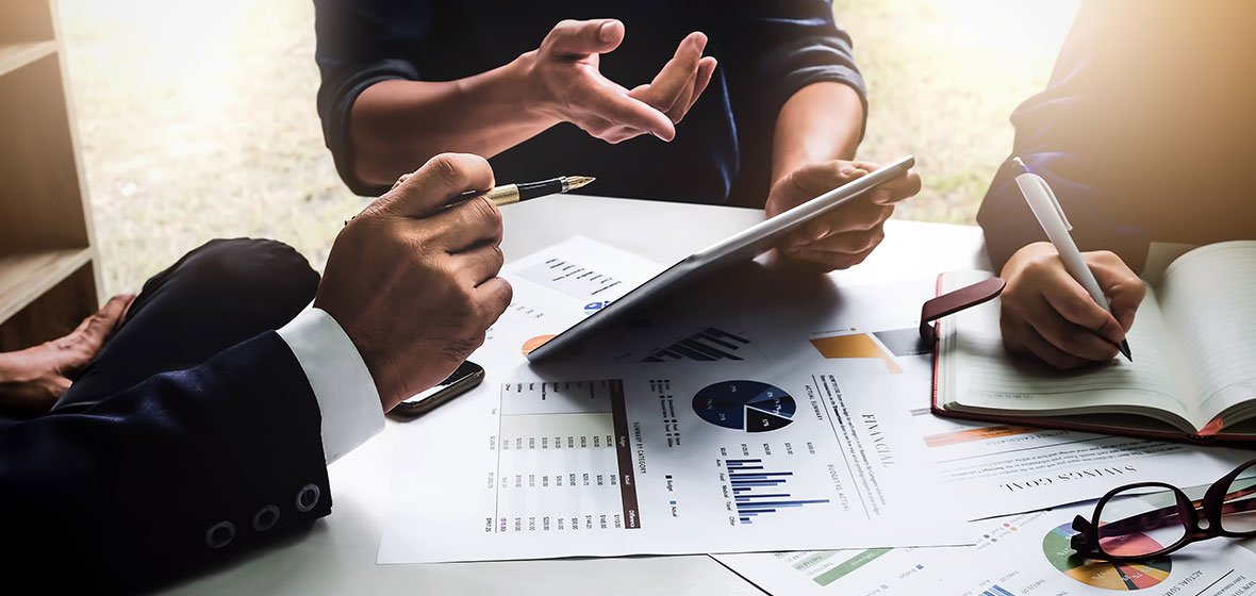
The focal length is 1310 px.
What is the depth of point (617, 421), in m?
0.701
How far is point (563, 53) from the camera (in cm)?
89.1
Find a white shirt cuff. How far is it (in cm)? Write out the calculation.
Pixel: (335, 380)
Opposite edges: (307, 309), (361, 443)
Span in pixels = sqrt((361 - 307)**2 + (443 - 309)**2) = 144 px
Actual span ~ 7.1 cm
Distance = focal length * actual span / span in pixels = 1310 * 7.1 / 144 = 64.6 cm
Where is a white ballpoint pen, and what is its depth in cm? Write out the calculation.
Pixel: (1060, 235)
Opposite edges: (1015, 156), (1130, 360)
Span in pixels = sqrt((1130 - 1015)**2 + (360 - 156)**2) = 234 px
Actual span ~ 13.9 cm
Distance = focal length * actual span / span in pixels = 1310 * 13.9 / 234 = 77.8 cm
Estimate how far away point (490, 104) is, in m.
0.979
